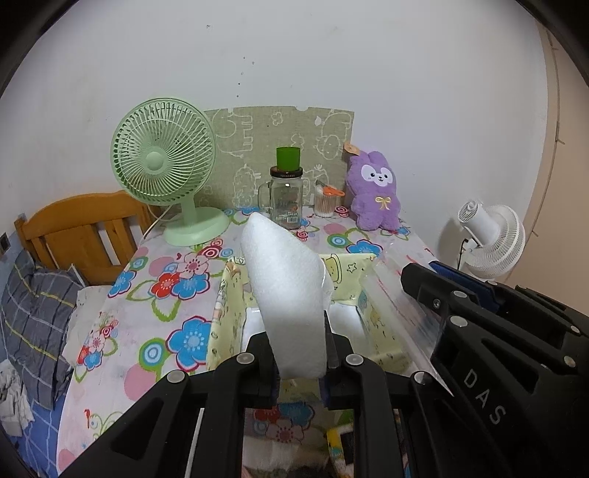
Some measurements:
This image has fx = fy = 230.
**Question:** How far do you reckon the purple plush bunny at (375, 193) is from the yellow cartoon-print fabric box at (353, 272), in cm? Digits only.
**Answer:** 29.9

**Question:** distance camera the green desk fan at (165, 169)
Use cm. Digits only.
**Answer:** 32.4

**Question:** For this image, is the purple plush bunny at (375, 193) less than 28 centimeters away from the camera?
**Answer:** nope

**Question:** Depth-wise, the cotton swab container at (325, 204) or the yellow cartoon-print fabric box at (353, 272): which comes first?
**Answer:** yellow cartoon-print fabric box

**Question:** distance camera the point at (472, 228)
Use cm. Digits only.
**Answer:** 57.0

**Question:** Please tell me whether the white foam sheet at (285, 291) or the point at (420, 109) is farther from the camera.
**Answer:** point at (420, 109)

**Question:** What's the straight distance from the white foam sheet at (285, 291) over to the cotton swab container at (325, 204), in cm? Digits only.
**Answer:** 51.1

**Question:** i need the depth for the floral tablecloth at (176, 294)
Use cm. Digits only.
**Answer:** 34.8

